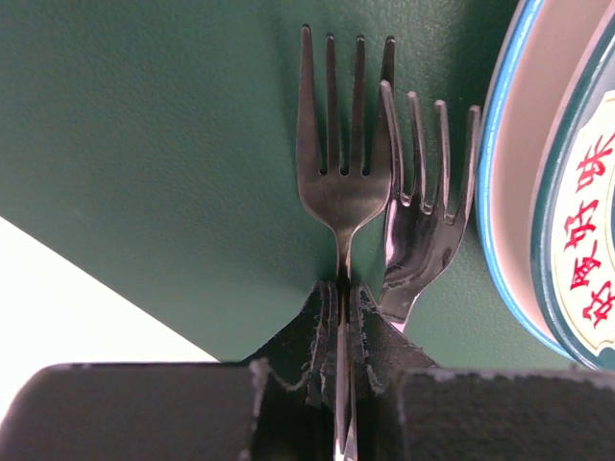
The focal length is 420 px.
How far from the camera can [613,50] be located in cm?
7.0

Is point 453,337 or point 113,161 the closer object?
point 113,161

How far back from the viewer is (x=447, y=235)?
12.5cm

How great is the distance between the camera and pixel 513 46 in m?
0.079

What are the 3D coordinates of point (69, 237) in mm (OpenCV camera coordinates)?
(-78, 2, 145)

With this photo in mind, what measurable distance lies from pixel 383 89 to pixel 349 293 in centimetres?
6.0

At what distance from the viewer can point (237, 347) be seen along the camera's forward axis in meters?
0.178

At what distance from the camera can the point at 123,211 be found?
137 millimetres

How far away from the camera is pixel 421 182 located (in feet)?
0.386

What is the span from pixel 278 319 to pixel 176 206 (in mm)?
60

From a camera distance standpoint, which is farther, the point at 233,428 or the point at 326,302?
the point at 326,302

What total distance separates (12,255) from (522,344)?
197 millimetres

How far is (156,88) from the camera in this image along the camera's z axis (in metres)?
0.111

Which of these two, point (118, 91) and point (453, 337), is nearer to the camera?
point (118, 91)

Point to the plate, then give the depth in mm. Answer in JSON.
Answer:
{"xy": [601, 222], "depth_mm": 104}

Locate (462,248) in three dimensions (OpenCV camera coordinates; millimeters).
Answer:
(53, 6, 137)

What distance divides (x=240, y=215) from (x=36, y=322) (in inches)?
4.04

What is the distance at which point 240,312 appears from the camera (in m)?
0.164
